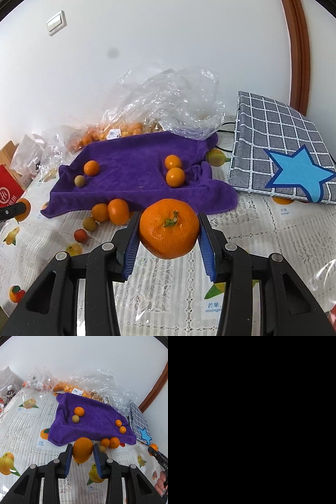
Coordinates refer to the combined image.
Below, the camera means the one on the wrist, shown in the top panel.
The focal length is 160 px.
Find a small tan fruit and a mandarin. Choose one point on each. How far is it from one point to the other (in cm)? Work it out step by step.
Small tan fruit: pixel (90, 223), depth ≈ 23.1 cm
Mandarin: pixel (169, 228), depth ≈ 9.3 cm
Offset across the image ≈ 13.8 cm
Depth offset = 23.1 - 9.3 = 13.8 cm
Straight-line distance = sqrt(offset across the image^2 + depth offset^2) = sqrt(13.8^2 + 13.8^2) = 19.5 cm
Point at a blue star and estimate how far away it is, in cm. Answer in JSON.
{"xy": [292, 165], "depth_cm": 23.5}
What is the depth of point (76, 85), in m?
0.46
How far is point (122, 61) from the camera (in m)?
0.41
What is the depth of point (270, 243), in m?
0.17
